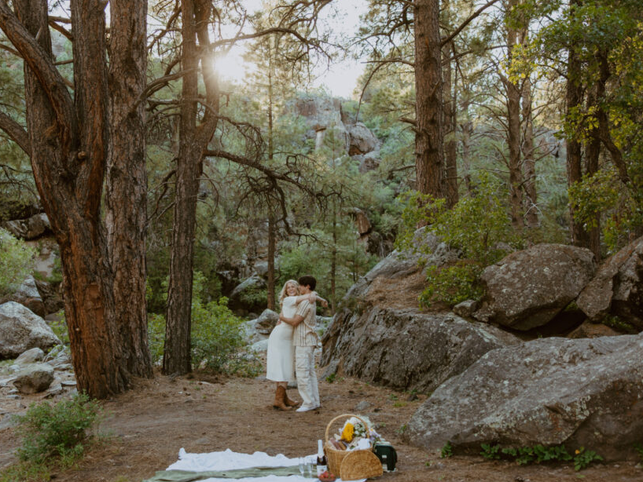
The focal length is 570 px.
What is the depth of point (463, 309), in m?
7.70
